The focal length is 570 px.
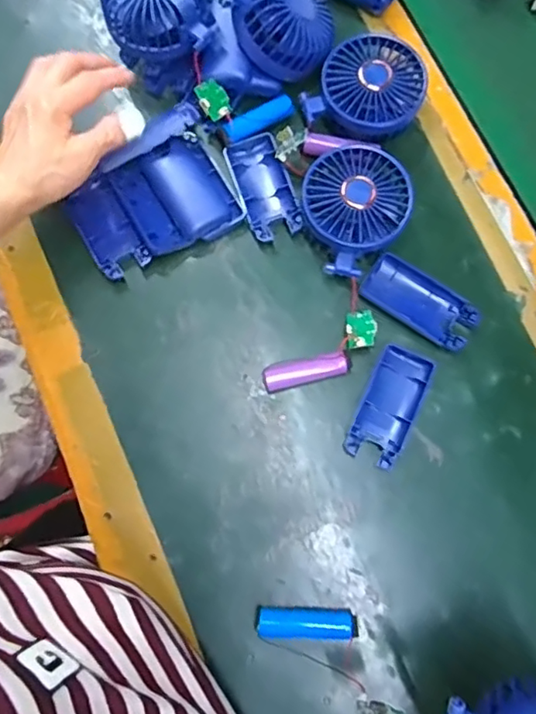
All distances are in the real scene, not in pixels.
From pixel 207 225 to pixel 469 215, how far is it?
22.8 cm

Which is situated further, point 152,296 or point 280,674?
point 152,296

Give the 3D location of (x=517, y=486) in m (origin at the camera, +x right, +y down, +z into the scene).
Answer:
(0.194, 0.101, 0.445)

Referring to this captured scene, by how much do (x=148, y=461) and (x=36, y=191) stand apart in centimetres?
21.5

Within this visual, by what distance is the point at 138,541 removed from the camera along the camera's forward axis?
42.6 cm

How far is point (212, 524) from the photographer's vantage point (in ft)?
1.428

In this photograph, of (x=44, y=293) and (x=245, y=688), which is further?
(x=44, y=293)

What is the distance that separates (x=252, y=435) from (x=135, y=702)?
0.211 meters

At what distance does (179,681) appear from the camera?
1.030ft

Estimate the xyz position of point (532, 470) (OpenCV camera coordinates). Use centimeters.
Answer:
(20.7, 8.9, 44.7)

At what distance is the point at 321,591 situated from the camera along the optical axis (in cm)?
42.4

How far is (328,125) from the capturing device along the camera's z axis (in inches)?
19.71

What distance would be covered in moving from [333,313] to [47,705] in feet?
1.110

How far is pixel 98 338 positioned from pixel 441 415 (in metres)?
0.284

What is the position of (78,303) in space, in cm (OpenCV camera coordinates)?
(-15.7, -4.5, 47.5)

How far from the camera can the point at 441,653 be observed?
42.2 cm

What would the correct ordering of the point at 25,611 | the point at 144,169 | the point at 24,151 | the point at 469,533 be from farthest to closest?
1. the point at 144,169
2. the point at 469,533
3. the point at 24,151
4. the point at 25,611

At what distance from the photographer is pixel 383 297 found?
0.477 meters

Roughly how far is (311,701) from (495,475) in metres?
0.217

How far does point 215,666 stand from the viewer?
412 mm

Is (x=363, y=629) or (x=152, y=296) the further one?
(x=152, y=296)

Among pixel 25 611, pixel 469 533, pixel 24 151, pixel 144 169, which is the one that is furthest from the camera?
pixel 144 169

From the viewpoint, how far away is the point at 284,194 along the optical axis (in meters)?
0.489
